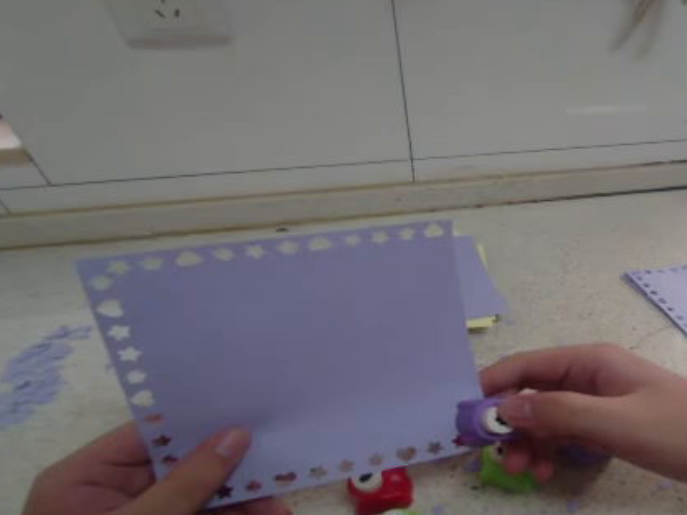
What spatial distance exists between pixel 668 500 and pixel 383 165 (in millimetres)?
483

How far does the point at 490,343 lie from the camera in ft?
1.250

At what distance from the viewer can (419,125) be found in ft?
1.834

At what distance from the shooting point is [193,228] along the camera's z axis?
632 mm

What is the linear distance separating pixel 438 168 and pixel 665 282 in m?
0.299

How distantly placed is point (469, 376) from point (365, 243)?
99mm

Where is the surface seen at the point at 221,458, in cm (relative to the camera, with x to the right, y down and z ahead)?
(-4.9, 11.3, 23.3)

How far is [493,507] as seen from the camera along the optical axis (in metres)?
0.259

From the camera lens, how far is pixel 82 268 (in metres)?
0.228

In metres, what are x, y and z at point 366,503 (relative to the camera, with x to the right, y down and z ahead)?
(0.012, 0.170, 0.266)

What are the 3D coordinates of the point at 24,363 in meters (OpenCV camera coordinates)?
(-0.234, 0.109, 0.466)

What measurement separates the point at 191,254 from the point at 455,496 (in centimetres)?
21.6

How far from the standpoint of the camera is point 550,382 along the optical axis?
0.760 ft

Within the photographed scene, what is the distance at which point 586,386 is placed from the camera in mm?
216

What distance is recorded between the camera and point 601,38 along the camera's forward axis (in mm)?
480

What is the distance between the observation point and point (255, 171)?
1.933 ft
